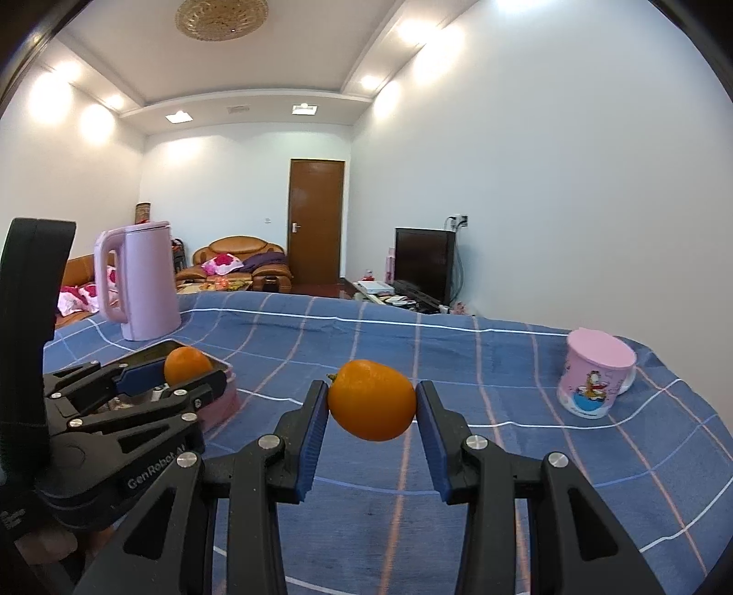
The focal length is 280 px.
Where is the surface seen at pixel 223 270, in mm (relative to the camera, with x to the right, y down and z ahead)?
(-1790, -548, 3099)

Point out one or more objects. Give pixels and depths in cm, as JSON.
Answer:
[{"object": "pink cartoon cup", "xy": [596, 378], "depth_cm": 23.6}]

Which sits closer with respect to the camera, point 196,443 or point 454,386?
point 196,443

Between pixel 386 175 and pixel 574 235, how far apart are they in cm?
229.1

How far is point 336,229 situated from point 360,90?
225.3 centimetres

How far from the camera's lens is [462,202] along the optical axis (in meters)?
1.604

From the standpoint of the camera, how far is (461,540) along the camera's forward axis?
0.134 meters

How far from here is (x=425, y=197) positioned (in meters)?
2.042

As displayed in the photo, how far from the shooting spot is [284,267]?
3.477 metres

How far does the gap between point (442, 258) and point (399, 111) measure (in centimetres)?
185.6

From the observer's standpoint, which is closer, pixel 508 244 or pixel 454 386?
pixel 454 386

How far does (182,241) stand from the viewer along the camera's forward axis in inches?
141.12

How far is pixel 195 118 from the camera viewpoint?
2.882 meters

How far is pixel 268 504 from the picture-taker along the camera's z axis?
0.172 feet

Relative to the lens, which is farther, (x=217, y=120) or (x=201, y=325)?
(x=217, y=120)

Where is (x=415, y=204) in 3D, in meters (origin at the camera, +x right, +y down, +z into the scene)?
(0.385, -0.916, 2.198)

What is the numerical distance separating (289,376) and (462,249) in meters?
1.566

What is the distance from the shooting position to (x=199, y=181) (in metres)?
3.435
